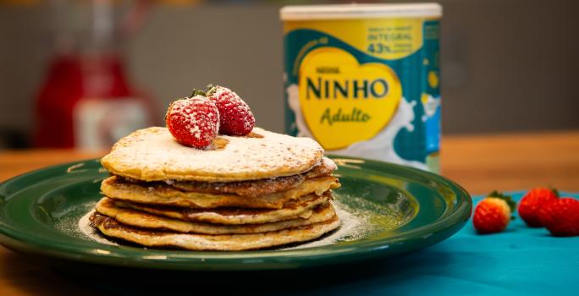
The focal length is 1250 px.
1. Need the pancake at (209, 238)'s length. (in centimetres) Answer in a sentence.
The longest side of the pancake at (209, 238) is approximately 12.8 cm.
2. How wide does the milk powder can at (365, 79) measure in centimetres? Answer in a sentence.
The estimated width of the milk powder can at (365, 79) is 11.9 cm.
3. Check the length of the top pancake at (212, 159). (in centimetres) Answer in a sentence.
The estimate for the length of the top pancake at (212, 159) is 11.9 cm.
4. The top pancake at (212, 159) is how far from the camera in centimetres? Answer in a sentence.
The distance from the camera to the top pancake at (212, 159) is 65.9 cm.
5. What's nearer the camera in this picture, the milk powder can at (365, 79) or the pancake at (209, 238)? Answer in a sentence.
Of the milk powder can at (365, 79) and the pancake at (209, 238), the shallower in depth is the pancake.
